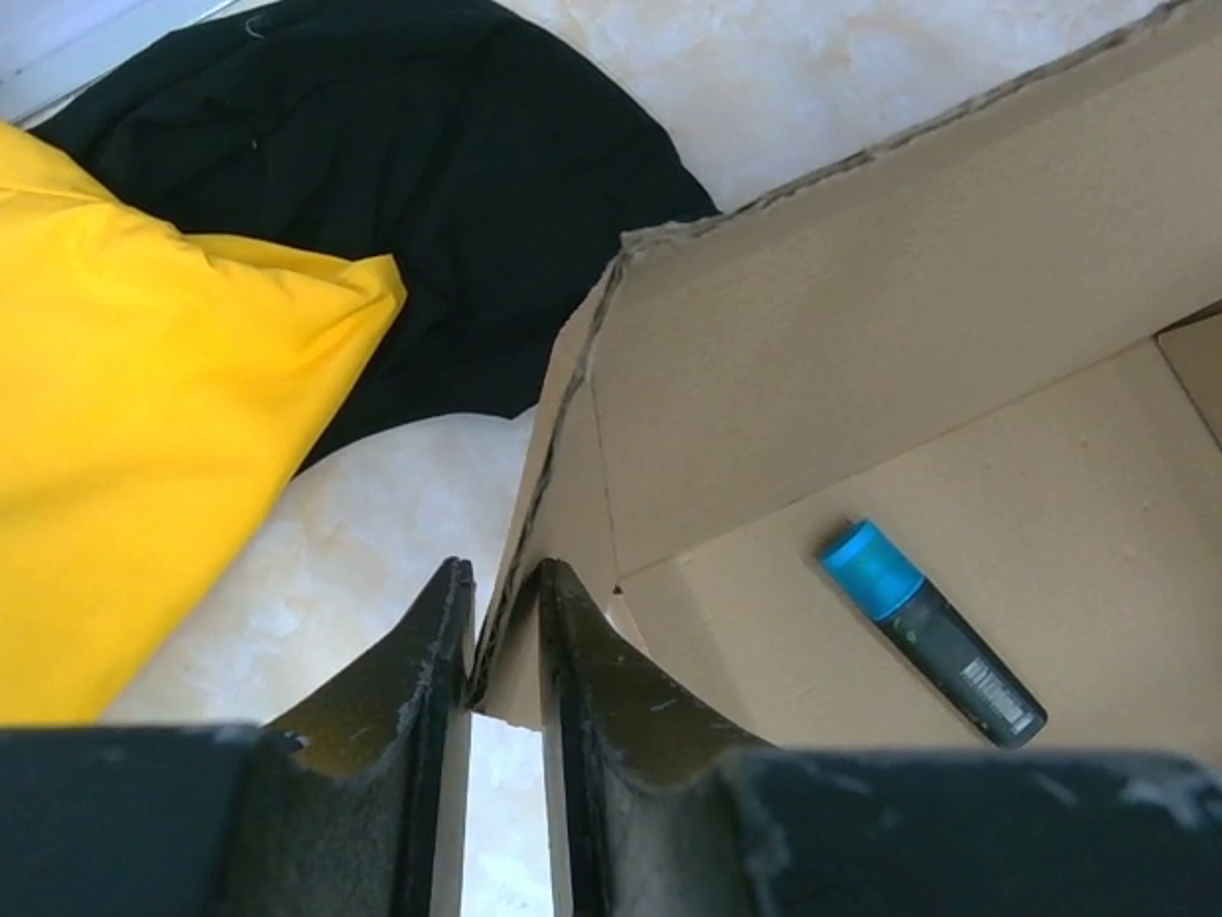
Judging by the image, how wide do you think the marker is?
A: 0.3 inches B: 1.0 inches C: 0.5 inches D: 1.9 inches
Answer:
B
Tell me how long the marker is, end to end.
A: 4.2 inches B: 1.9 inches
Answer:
A
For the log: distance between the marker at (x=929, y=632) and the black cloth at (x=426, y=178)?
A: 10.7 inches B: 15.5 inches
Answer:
A
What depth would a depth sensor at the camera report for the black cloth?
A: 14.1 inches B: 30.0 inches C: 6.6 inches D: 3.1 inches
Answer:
A
